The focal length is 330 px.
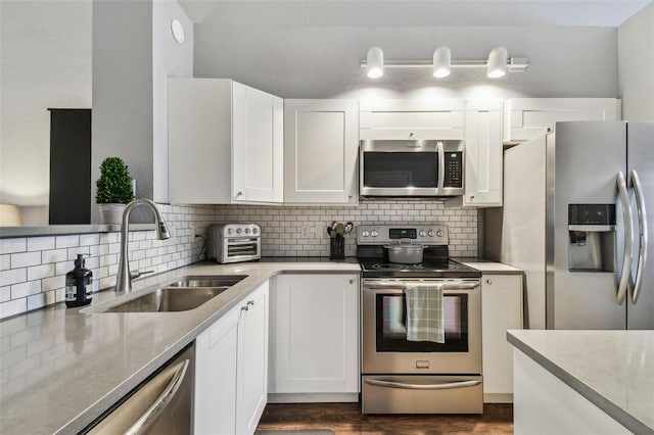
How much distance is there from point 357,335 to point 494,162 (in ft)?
5.30

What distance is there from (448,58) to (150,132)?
207 centimetres

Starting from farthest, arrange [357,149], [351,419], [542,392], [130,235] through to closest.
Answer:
[357,149], [351,419], [130,235], [542,392]

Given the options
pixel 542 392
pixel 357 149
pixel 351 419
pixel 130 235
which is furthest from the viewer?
pixel 357 149

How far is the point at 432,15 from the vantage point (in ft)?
9.15

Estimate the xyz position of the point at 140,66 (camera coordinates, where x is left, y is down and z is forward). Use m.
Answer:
(1.11, -0.89, 1.98)

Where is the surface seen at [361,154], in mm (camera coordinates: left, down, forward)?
(-252, -462, 2461)

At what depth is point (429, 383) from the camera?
2.14 m

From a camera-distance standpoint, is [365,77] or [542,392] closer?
[542,392]

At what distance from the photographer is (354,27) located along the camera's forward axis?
8.99 ft

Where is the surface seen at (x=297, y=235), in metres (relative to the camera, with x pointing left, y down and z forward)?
(0.25, 0.15, 2.83)

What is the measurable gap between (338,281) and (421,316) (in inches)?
22.4

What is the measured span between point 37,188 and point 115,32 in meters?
1.23

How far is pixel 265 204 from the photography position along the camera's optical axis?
8.50 ft

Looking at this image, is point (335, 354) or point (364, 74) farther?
point (364, 74)

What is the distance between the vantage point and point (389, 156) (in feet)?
8.06

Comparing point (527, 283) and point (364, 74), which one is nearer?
point (527, 283)

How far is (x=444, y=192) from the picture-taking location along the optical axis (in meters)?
2.44

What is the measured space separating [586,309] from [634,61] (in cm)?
202

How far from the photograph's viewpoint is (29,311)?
117 cm

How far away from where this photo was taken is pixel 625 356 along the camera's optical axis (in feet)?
2.57

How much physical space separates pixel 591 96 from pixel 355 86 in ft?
6.25

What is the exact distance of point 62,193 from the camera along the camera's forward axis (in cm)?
212
